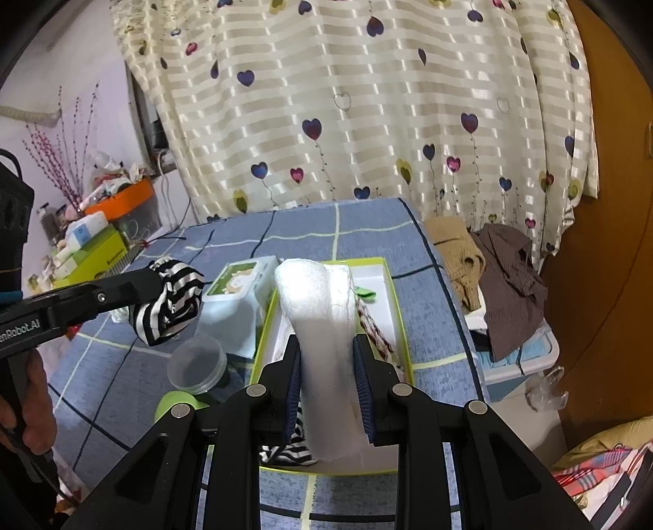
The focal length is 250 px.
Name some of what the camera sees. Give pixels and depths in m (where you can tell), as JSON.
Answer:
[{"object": "white fluffy roll", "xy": [318, 301], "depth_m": 0.117}, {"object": "clear round tub", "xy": [198, 362]}, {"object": "box", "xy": [381, 299], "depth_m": 0.340}, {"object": "green lid", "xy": [173, 397], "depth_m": 0.189}]

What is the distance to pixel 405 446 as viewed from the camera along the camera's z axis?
0.055 m

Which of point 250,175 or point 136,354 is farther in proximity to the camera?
point 250,175

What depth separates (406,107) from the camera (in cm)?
50.9

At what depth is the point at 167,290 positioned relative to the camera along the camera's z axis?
0.131 metres

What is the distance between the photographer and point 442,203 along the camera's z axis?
2.261ft

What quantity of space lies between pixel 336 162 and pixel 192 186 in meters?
0.433

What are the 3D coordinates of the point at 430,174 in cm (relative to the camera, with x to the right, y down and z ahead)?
(29.4, -28.9, 61.8)

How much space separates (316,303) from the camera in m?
0.117

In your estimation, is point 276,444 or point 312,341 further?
point 312,341

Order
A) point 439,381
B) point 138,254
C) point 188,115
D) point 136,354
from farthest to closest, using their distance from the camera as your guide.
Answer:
1. point 138,254
2. point 188,115
3. point 136,354
4. point 439,381

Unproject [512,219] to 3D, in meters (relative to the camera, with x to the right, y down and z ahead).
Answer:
(0.650, -0.201, 0.679)

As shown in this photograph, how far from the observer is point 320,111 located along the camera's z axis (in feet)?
1.837

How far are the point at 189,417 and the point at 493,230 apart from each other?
913 millimetres

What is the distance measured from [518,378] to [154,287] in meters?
0.805

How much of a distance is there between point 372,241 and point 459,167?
1.445ft

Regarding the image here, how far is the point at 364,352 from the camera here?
4.07 inches

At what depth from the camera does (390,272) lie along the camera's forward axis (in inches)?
15.10
